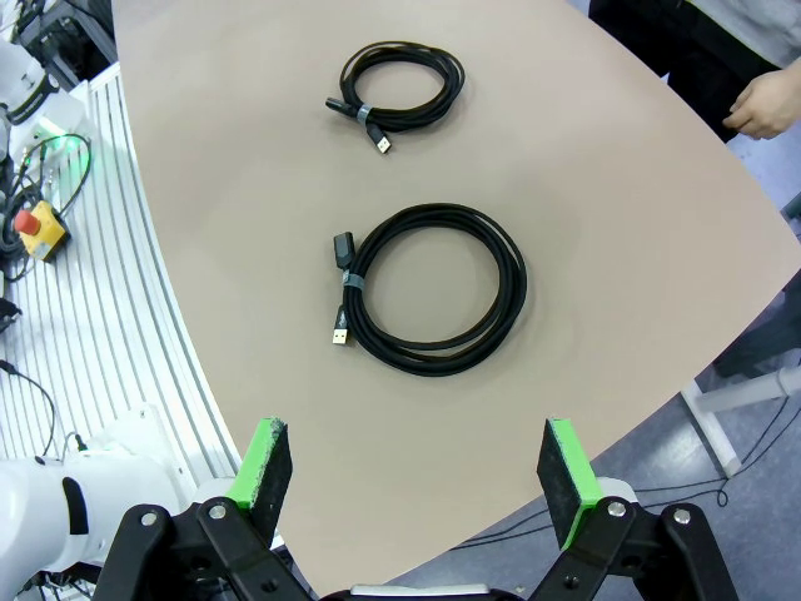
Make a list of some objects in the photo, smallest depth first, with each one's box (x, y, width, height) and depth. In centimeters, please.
coiled black USB cable: [333, 204, 194, 173], 35.6 cm
coiled black USB cable: [325, 41, 139, 112], 43.1 cm
yellow emergency stop button: [14, 200, 54, 60], 59.6 cm

